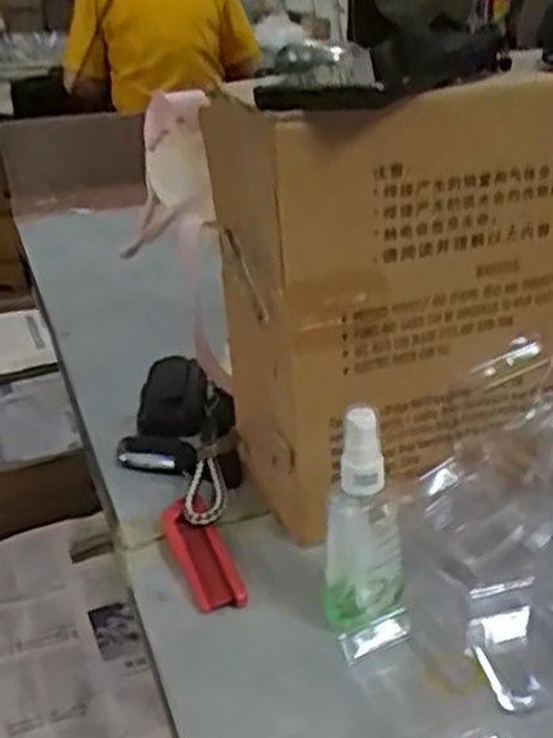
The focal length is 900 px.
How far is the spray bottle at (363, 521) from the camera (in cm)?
48.9
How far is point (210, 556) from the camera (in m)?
0.561
